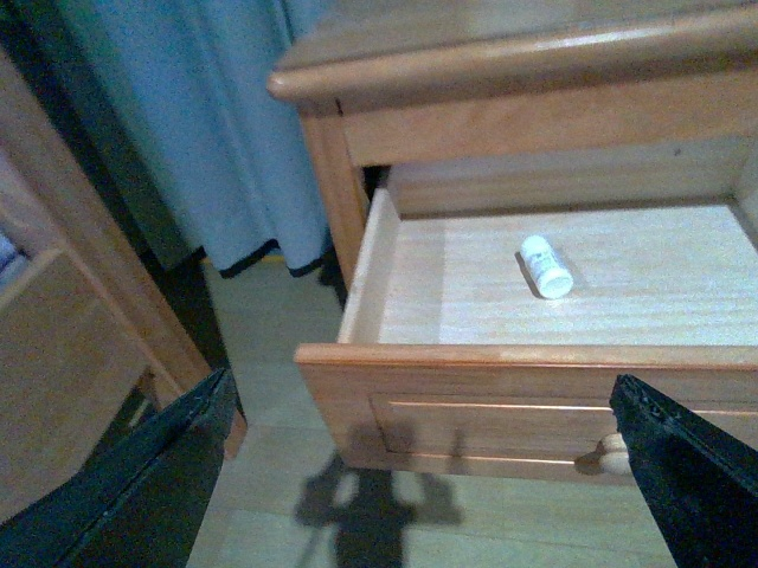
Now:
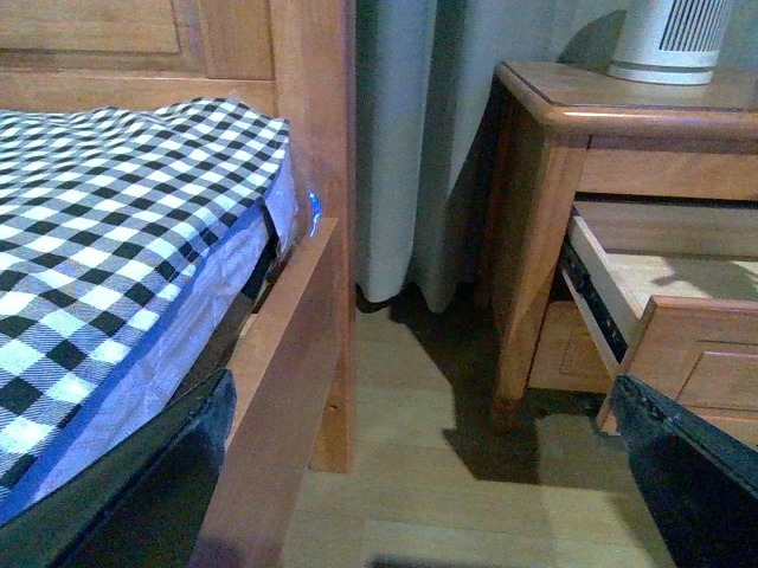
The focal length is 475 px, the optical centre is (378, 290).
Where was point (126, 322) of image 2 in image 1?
out of view
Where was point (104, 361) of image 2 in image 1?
out of view
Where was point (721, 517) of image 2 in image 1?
on the gripper
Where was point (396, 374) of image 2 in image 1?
hidden
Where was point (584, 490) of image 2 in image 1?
hidden
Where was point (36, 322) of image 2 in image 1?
out of view
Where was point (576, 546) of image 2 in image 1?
out of view
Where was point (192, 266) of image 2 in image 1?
out of view
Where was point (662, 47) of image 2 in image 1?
out of view
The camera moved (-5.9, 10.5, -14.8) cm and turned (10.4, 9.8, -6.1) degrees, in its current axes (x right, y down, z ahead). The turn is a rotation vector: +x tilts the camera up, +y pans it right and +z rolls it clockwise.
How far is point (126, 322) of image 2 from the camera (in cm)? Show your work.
In image 1: out of view, so can't triangulate
Estimated depth ~ 19.3 cm
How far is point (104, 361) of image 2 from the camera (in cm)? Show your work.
In image 1: out of view, so can't triangulate
Estimated depth ~ 17.9 cm
